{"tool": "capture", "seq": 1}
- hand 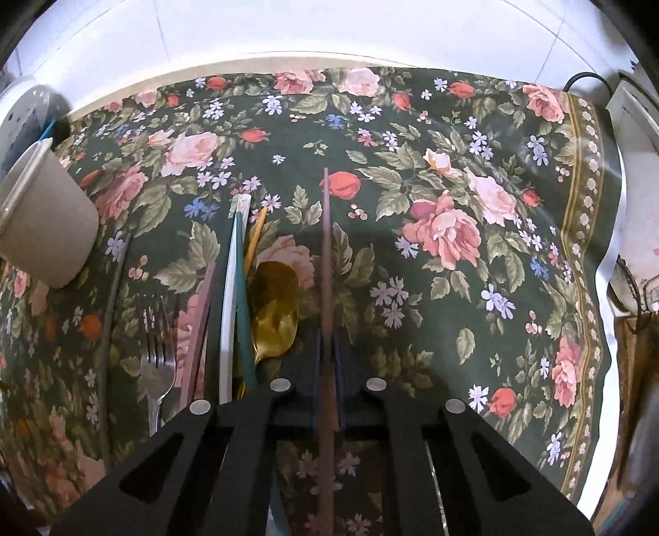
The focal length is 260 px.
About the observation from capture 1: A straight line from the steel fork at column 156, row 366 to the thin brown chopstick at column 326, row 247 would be 12 centimeters long.
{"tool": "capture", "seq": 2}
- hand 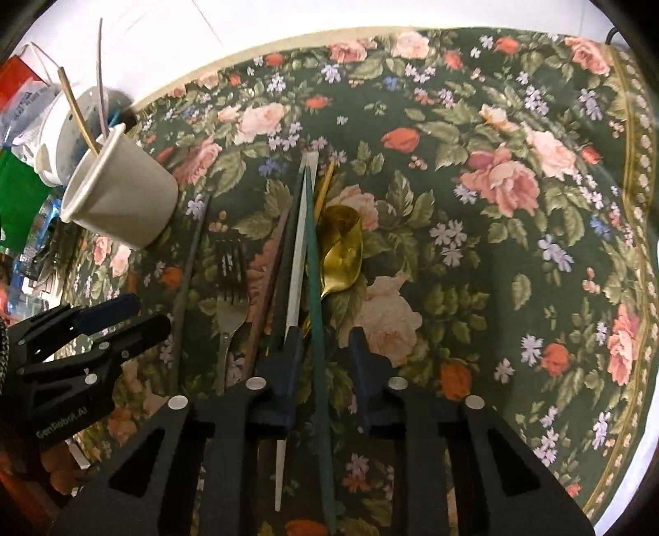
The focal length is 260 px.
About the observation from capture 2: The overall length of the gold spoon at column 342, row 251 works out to 5 centimeters.
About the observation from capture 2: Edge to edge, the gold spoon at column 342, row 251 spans 2 centimeters.
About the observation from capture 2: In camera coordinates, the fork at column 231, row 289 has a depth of 16 centimeters.
